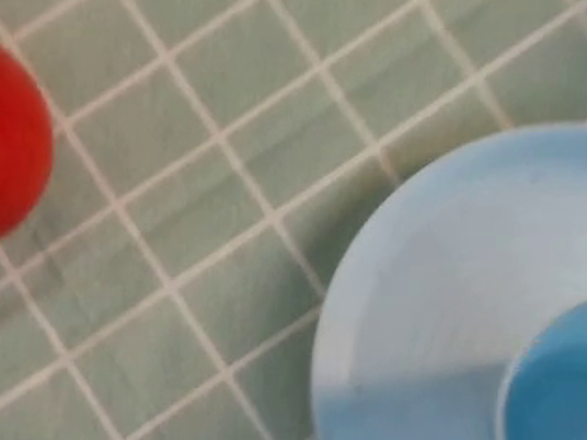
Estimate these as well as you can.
Point [404, 229] sits 17.5 inches from the camera.
Seen from the camera, point [231, 110] lies at a depth of 18.5 inches.
The estimated depth of point [255, 6] from the camera is 18.9 inches.
The depth of point [476, 370] is 17.1 inches.
distance from point [329, 361] to point [255, 6] is roughly 6.1 inches
From the viewpoint of this photo, point [329, 361] is 17.1 inches away.
Measured in 3D, the distance from point [231, 110] to point [404, 229] is 3.5 inches.
